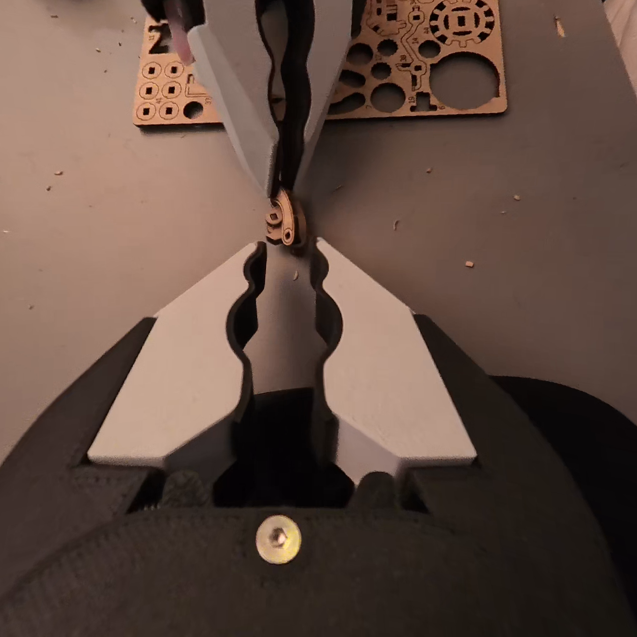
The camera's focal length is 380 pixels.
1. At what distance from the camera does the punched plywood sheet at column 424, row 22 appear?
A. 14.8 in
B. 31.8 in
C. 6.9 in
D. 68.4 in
C. 6.9 in
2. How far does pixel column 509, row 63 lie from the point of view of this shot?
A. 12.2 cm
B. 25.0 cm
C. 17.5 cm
C. 17.5 cm
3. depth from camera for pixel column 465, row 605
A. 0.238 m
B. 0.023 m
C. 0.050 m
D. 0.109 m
C. 0.050 m
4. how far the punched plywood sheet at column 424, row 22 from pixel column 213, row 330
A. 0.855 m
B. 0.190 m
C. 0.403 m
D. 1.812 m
B. 0.190 m
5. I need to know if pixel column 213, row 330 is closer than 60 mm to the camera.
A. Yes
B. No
B. No
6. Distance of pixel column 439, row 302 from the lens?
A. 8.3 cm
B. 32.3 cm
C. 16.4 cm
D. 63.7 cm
C. 16.4 cm
